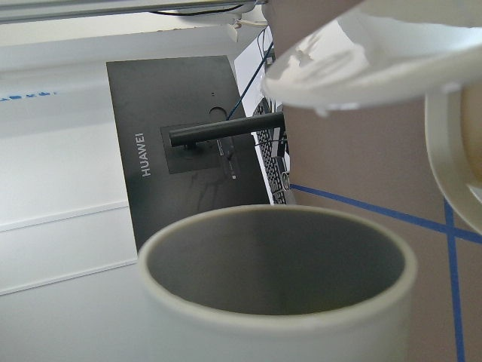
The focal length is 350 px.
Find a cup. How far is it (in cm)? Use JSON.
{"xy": [258, 283], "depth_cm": 14.5}
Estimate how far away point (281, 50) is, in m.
0.671
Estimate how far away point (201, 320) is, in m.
0.081
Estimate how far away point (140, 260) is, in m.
0.114
